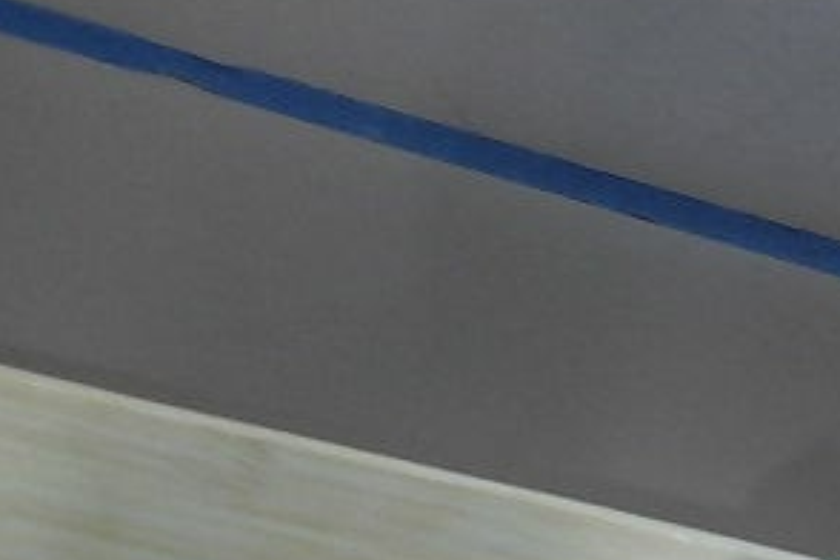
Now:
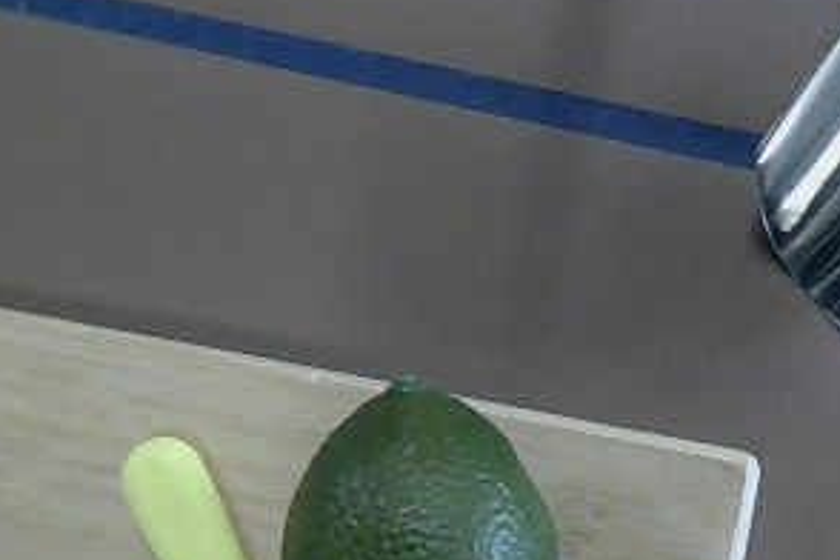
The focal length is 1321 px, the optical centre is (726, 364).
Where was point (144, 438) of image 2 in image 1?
out of view
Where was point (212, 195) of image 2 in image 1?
[566, 340]
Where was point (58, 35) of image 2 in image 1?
[409, 163]
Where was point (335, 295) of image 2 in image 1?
[688, 450]
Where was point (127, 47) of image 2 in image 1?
[483, 182]
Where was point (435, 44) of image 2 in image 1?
[801, 208]
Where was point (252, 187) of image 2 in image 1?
[609, 335]
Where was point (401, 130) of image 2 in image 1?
[763, 290]
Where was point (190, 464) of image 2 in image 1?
out of view
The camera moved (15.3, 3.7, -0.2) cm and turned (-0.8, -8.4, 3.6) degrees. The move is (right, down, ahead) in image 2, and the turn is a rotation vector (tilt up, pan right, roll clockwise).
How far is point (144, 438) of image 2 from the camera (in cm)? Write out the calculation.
Same point in image 1: out of view, so can't triangulate
Depth ≈ 35.5 cm
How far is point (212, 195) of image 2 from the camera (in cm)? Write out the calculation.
Same point in image 1: (566, 340)
Lens distortion: small
Without the rotation = (566, 340) rotated by (0.8, 8.4, -3.6) degrees = (759, 326)
Shift in x = 759 - 212 = 547 px
Pixels from centre = 759 - 726 = 33 px
Depth = (focal length * move right - pixels from centre * move ahead) / shift = (1321 * 15.3 - 33 * (-0.2)) / 547 = (20211.3 - (-6.6)) / 547 = 20217.9 / 547 = 37.0 cm
